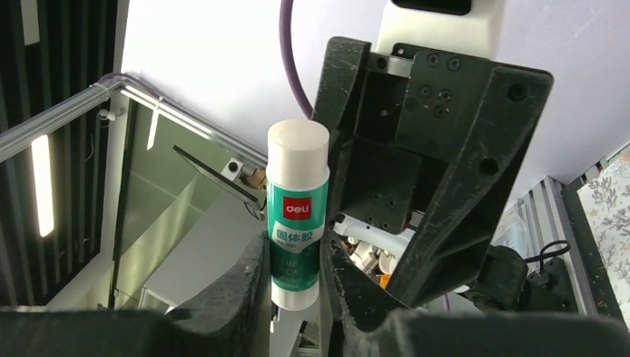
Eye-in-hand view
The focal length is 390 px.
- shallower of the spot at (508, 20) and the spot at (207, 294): spot at (207, 294)
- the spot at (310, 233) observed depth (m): 0.13
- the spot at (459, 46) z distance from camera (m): 0.19
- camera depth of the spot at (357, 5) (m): 0.69
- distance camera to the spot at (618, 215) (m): 0.56
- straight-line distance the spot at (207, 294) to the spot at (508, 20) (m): 0.71
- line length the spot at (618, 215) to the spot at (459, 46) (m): 0.52
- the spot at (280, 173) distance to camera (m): 0.11
